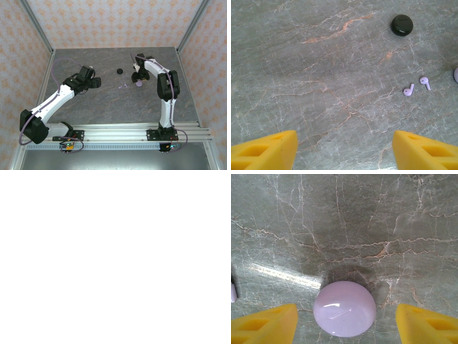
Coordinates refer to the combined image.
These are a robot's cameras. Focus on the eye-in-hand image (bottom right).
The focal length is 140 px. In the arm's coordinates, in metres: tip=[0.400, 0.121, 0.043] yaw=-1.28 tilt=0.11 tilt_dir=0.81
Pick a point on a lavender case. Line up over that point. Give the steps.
Lavender case: at (344, 308)
Going straight down, the gripper lands at: (347, 304)
Offset right in the picture ~ -0.001 m
Offset up in the picture ~ -0.004 m
Picture right, in the arm's axes = (cos(yaw), sin(yaw)) = (cos(-1.28), sin(-1.28)) = (0.287, -0.958)
Picture up, in the arm's axes = (-sin(yaw), cos(yaw)) = (0.958, 0.287)
Move = offset right * picture right + offset up * picture up = -0.001 * (0.287, -0.958) + (-0.004) * (0.958, 0.287) = (-0.004, 0.000) m
New position = tip + move = (0.400, 0.121) + (-0.004, 0.000) = (0.396, 0.121) m
Distance to move = sqrt((-0.004)**2 + 0.000**2) = 0.004 m
Lined up already (within 0.02 m)? 0.004 < 0.02, so yes
